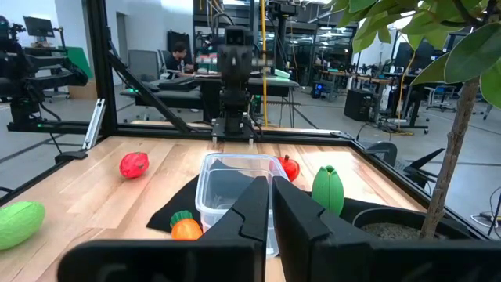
Is the target, the tupperware @ (234, 184), left or right of where the fingers are?
Answer:
Left
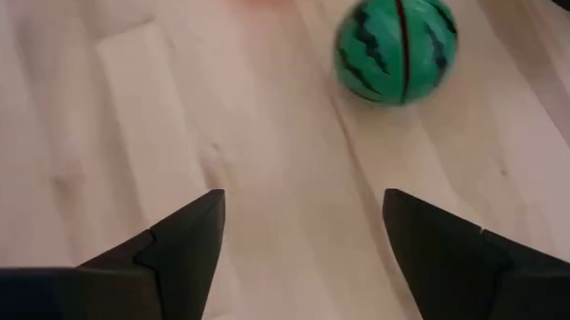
Is the target, the ball, left or right of where the fingers are?
Answer:
Right
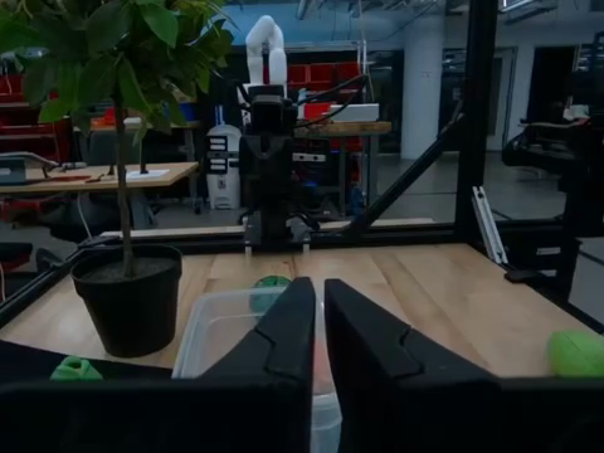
Is the target, the tupperware @ (224, 334), left or right of where the fingers are?
Answer:
Left
